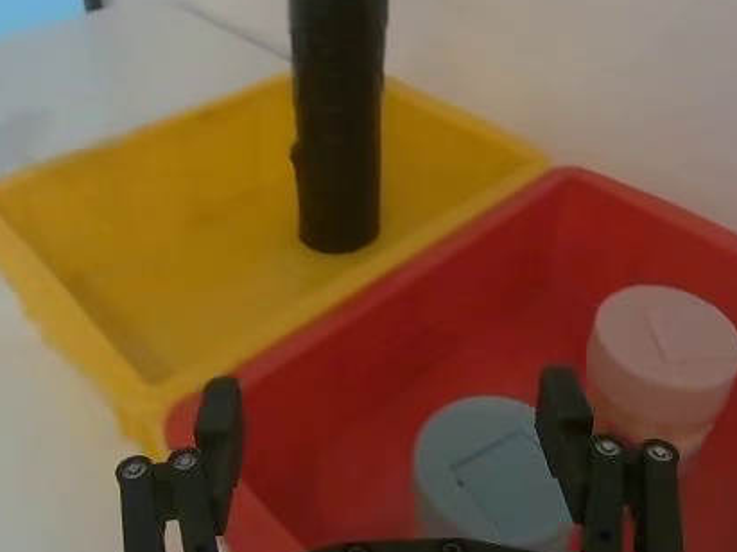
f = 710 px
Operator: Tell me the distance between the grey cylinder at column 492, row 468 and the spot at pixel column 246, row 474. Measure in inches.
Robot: 4.2 inches
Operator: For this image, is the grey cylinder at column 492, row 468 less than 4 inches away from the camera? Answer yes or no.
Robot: no
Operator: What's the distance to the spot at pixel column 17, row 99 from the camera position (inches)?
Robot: 21.6 inches
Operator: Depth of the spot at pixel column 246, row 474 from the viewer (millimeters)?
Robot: 276 millimeters
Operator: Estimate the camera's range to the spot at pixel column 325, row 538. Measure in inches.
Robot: 11.0 inches
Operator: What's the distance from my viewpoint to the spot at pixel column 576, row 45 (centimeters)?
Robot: 40.0 centimeters
